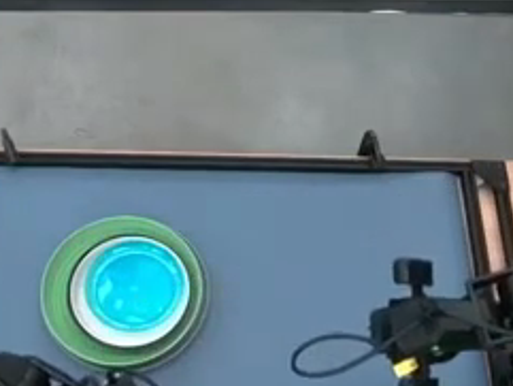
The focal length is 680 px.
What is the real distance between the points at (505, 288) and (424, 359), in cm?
16.5
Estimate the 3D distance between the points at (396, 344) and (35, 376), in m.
0.417
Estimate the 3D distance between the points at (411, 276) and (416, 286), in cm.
1.4
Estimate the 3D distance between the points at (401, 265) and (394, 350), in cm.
12.0
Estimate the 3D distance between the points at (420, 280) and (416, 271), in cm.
1.2
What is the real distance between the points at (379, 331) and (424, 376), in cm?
9.3
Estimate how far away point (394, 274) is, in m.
0.857
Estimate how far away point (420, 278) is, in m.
0.849
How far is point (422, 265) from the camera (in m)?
0.854
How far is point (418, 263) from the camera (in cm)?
85.1
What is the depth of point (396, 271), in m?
0.854
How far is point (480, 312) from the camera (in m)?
0.719
